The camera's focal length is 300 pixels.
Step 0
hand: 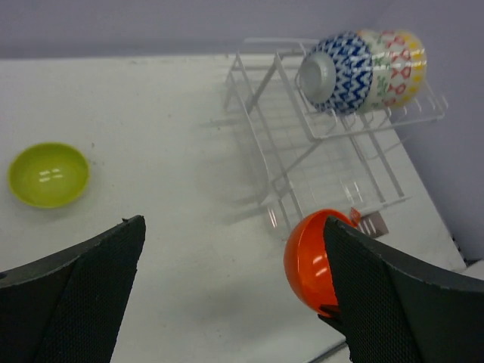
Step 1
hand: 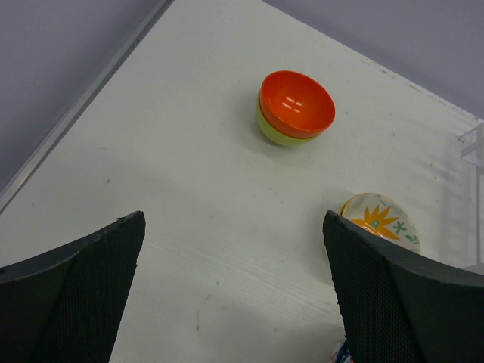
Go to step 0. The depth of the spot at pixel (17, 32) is 0.532 meters.
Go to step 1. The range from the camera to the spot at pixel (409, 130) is 0.559 meters.
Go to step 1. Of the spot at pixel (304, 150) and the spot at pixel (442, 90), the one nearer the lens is the spot at pixel (304, 150).
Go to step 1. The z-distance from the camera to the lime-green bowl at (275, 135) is 0.416 meters.
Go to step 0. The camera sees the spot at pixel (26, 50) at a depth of 0.567 meters.
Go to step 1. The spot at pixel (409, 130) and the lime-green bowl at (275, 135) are 0.306 meters apart.
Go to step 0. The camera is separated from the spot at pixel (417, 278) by 0.068 meters.
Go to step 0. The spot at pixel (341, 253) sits 0.114 meters from the camera.
